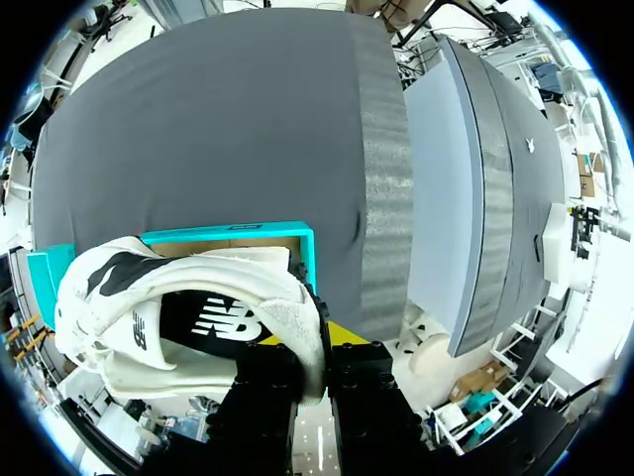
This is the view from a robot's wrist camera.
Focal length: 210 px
Query: The point at <400, 263> — depth?
Result: 47.4 cm
Query: Give me the range from the camera to the point at <393, 260>.
Result: 46.9 cm
Query: Estimate the distance from the camera to the point at <265, 201>.
Result: 40.2 cm
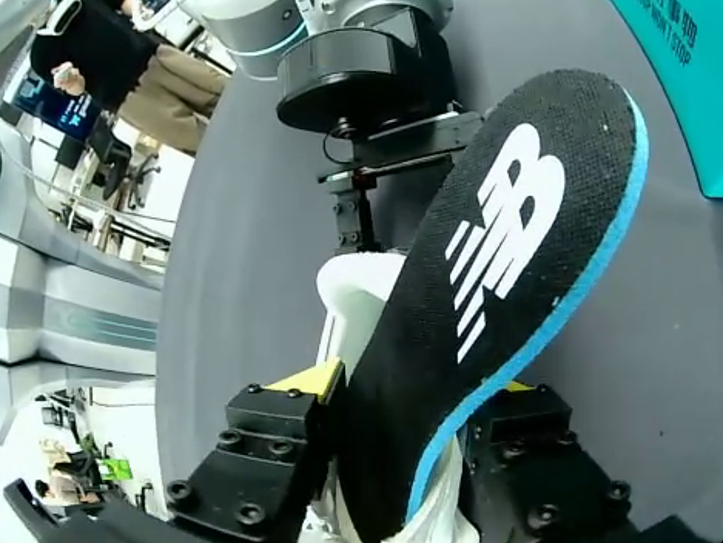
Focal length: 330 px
Query: The point at <130, 293> — depth?
Result: 65.1 cm
Query: Give me the range from the camera to the point at <319, 204>.
Result: 30.2 cm
Query: Estimate the distance from the camera to the point at <608, 300>.
Result: 15.9 cm
